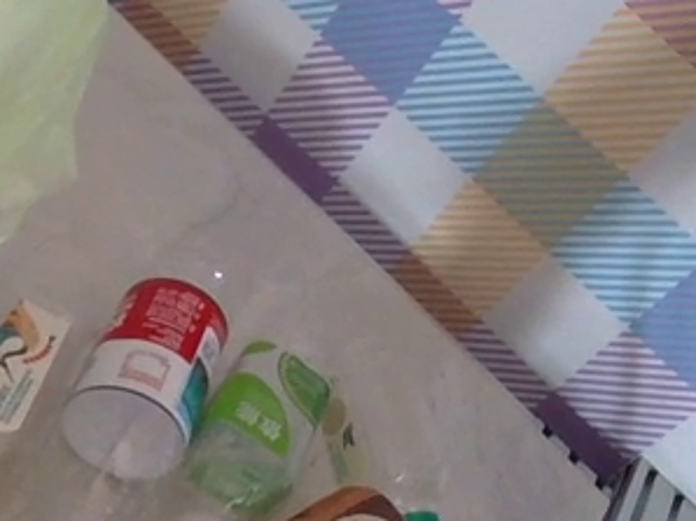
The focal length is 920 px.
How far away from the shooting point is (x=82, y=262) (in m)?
0.56

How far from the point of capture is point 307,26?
79.2 centimetres

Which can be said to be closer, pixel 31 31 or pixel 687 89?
pixel 31 31

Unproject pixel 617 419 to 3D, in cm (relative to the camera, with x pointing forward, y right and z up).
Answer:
(77.2, 22.7, -13.5)

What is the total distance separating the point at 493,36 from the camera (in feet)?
2.37

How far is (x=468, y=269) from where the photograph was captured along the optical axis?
79.3cm

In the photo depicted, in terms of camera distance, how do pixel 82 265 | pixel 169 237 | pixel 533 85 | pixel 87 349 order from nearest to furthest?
pixel 87 349 → pixel 82 265 → pixel 169 237 → pixel 533 85

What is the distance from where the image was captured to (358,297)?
0.70m

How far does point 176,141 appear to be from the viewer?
701 mm

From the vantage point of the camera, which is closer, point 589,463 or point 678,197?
point 678,197

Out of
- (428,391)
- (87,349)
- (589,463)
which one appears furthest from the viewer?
(589,463)

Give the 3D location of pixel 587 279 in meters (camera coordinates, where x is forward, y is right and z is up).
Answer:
(0.747, 0.192, -0.016)

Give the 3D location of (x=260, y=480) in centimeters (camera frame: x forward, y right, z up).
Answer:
(45.3, -4.4, -11.1)

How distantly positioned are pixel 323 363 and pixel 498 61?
0.28m

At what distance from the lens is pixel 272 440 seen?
467 mm

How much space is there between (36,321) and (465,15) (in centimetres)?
44.1

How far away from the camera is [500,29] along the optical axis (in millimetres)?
720

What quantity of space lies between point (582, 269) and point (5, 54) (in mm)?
624

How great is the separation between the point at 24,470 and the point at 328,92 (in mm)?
465

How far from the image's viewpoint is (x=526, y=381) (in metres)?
0.80

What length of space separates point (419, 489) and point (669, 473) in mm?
351

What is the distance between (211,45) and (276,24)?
0.07 metres

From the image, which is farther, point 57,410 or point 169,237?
point 169,237
